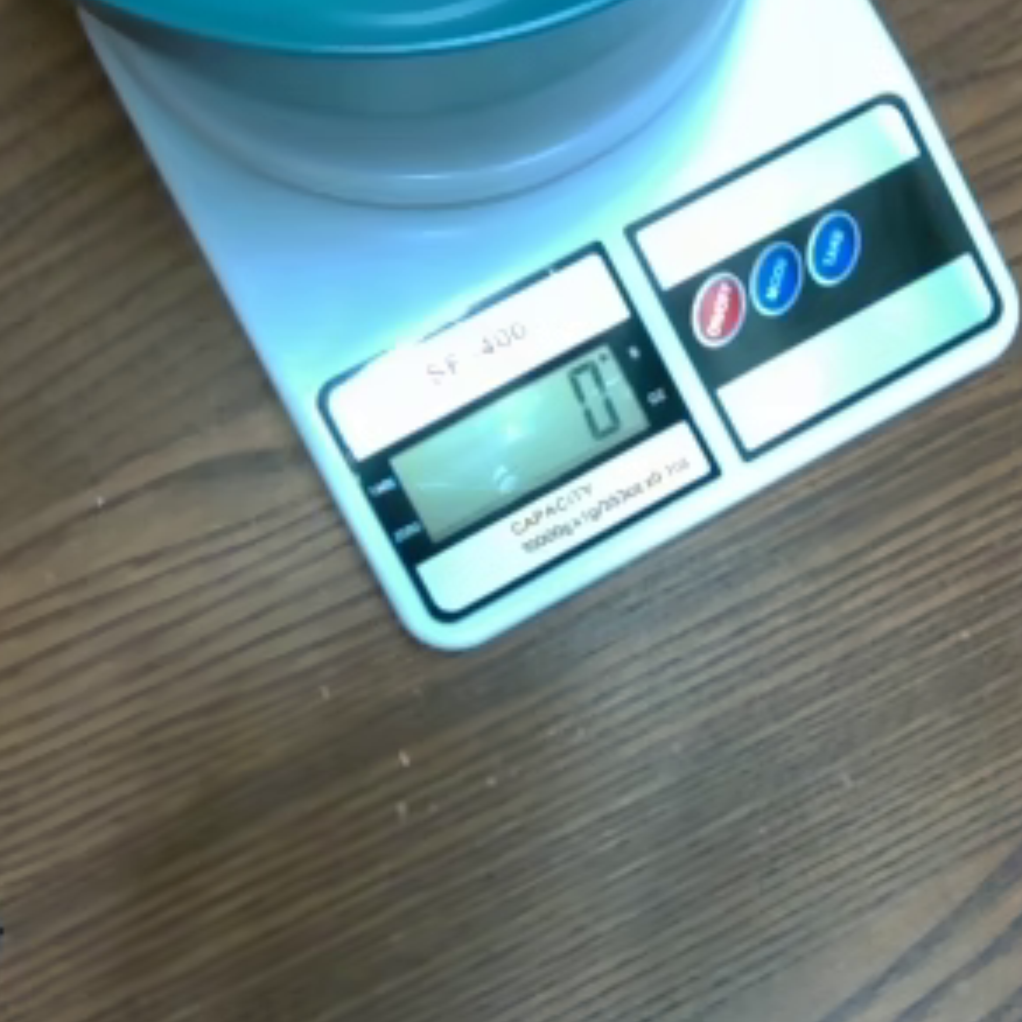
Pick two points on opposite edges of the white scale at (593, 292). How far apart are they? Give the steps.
True size ~ 15.0 cm
Edges: (257, 346), (877, 14)
Size in pixels = sqrt((877 - 257)**2 + (346 - 14)**2) = 703 px
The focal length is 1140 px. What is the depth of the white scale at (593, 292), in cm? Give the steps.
Depth = focal length * true size / size in pixels = 1140 * 15.0 / 703 = 24.3 cm
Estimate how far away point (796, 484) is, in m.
0.257
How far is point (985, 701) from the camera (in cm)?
25.5
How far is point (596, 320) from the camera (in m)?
0.237
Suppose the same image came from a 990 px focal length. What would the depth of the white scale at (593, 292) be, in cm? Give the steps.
Depth = focal length * true size / size in pixels = 990 * 15.0 / 703 = 21.1 cm
